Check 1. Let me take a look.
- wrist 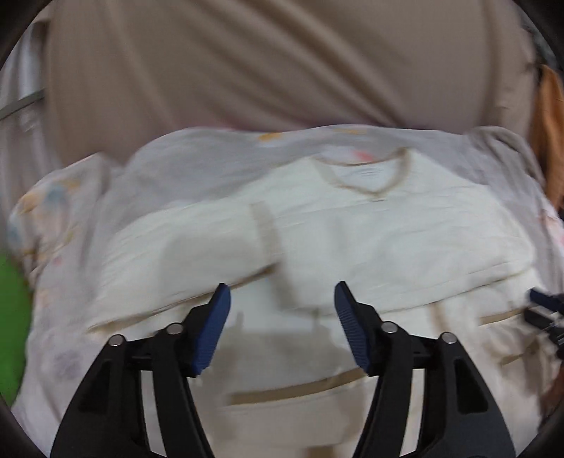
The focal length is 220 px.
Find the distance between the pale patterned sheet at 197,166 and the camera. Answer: I'd estimate 43.4 centimetres.
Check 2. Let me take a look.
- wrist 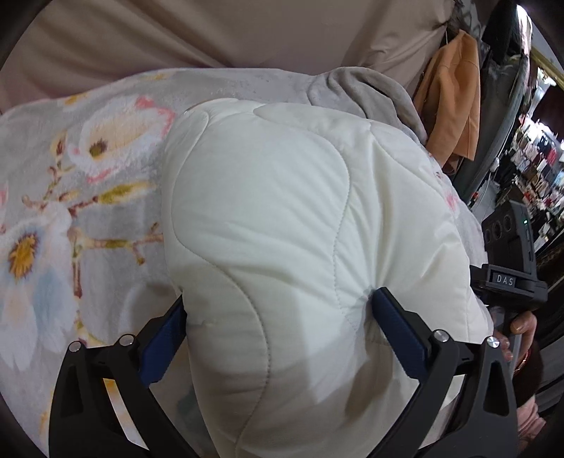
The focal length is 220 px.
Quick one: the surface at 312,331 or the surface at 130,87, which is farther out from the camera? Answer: It's the surface at 130,87.
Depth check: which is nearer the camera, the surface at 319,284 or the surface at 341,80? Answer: The surface at 319,284 is nearer the lens.
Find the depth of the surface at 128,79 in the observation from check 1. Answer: Its depth is about 34.8 centimetres.
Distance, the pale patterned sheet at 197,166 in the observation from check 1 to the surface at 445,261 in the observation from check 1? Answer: Somewhere around 48.1 centimetres.
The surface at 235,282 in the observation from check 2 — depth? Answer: About 9.2 centimetres.
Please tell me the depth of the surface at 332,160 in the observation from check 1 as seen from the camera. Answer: Looks like 40.0 centimetres.
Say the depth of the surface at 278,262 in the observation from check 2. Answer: The surface at 278,262 in the observation from check 2 sits about 9.4 centimetres away.
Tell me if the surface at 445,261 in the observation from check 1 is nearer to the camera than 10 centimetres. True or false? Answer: false
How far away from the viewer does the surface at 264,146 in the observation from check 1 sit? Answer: Estimated at 48.6 centimetres.
